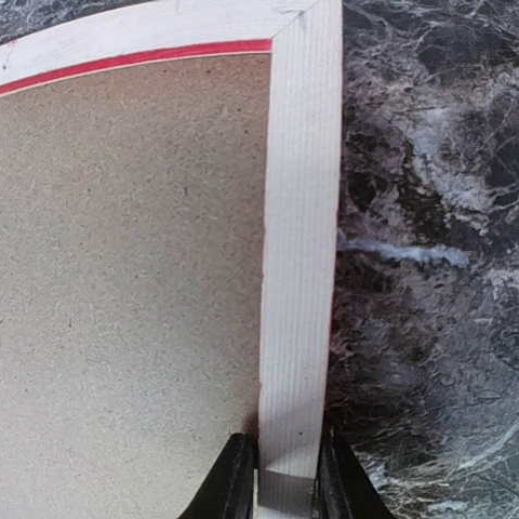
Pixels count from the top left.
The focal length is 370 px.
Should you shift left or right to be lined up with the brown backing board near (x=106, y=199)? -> Left for the brown backing board.
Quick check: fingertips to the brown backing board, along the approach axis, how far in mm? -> Roughly 39 mm.
